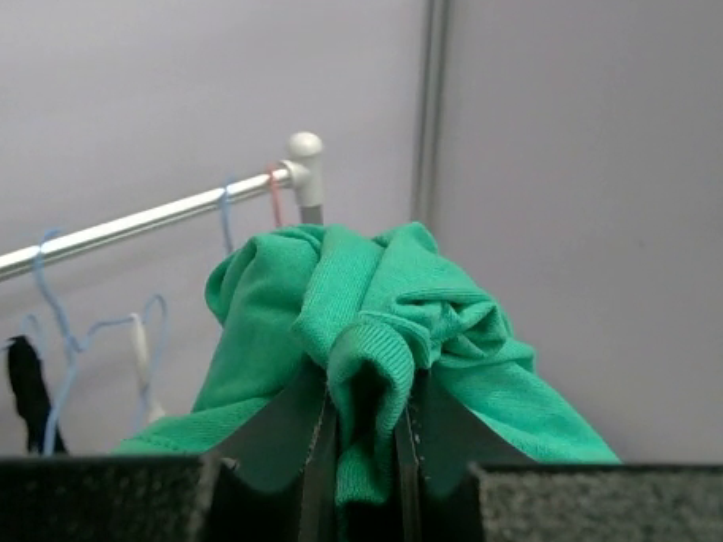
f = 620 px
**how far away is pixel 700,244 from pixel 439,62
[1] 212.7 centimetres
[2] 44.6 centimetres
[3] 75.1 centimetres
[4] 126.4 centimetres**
2

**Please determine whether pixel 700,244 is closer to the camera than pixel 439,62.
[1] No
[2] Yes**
2

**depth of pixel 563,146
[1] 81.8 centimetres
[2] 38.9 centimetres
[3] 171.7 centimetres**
1

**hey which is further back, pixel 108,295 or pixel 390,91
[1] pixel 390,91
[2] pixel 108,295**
1

